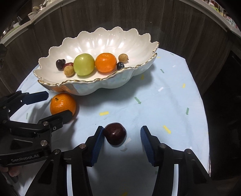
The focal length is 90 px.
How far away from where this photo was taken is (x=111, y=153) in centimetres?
10.9

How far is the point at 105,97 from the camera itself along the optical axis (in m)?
0.158

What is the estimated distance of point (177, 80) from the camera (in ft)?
0.590

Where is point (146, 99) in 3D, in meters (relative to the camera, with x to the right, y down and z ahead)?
(0.042, -0.008, 0.154)

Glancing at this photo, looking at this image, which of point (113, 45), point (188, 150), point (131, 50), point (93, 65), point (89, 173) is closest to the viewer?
point (188, 150)

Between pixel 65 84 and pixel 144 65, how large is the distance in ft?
0.350

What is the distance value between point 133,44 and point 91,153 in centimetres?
26.5

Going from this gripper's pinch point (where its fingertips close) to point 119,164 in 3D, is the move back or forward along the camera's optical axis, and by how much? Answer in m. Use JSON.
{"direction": "back", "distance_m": 0.028}

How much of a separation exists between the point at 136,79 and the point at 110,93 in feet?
0.204

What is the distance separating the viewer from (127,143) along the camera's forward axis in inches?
4.59

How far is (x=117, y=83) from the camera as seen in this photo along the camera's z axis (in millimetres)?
119

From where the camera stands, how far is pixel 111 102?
15.3cm

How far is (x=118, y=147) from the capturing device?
0.113 meters

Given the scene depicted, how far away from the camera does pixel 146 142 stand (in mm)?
92

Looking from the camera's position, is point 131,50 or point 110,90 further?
point 131,50

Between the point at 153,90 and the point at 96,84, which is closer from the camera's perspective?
the point at 96,84

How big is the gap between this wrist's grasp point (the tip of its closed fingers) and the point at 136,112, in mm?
34

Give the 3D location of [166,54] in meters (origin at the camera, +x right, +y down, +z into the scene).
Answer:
(0.146, -0.165, 0.249)

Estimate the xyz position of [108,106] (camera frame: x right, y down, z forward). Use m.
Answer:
(-0.021, 0.004, 0.149)

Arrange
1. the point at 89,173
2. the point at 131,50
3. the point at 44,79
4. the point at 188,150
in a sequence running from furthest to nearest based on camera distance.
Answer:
the point at 131,50, the point at 44,79, the point at 89,173, the point at 188,150

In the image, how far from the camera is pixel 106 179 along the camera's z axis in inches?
3.49

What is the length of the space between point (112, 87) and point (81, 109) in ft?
0.219

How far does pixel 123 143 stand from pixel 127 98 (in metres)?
0.074

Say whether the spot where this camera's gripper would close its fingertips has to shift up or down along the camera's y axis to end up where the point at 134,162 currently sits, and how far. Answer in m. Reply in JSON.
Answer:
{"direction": "down", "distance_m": 0.038}

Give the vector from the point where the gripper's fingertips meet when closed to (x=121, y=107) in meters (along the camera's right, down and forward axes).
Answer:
(-0.001, -0.031, 0.018)

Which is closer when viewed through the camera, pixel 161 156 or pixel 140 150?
pixel 161 156

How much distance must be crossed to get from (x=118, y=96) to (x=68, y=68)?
132mm
